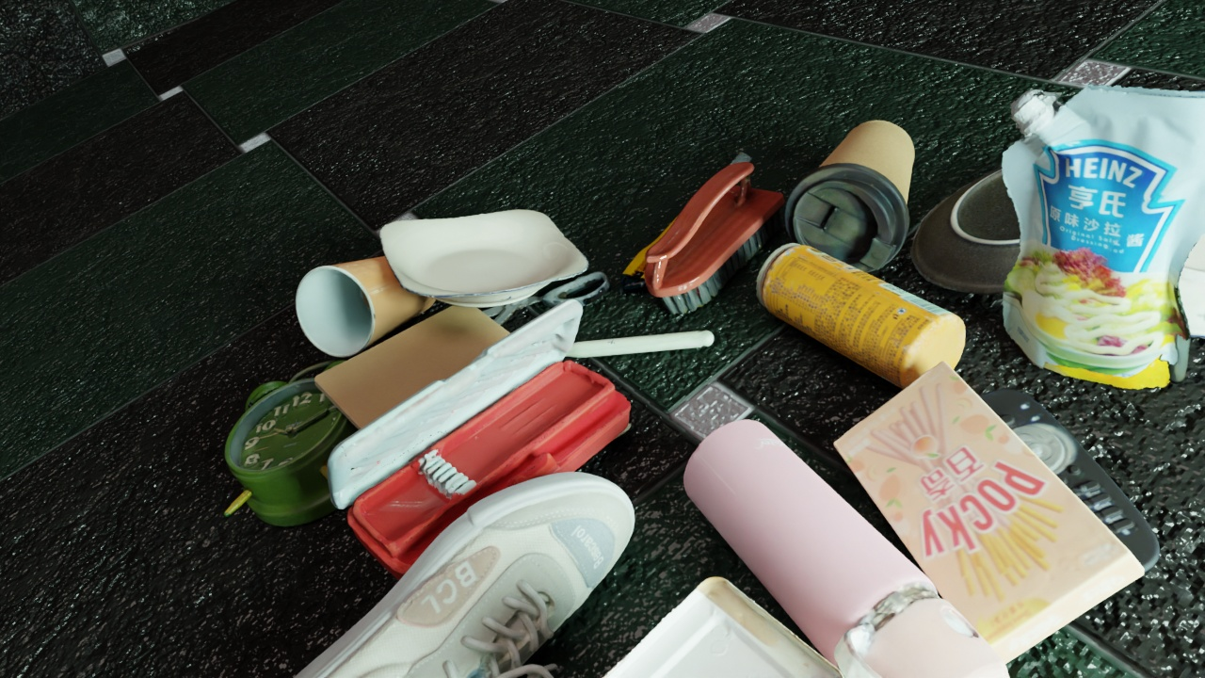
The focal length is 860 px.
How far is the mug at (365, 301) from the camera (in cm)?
76.8
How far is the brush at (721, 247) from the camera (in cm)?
71.6
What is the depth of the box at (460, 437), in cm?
55.8
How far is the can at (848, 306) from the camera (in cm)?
60.3
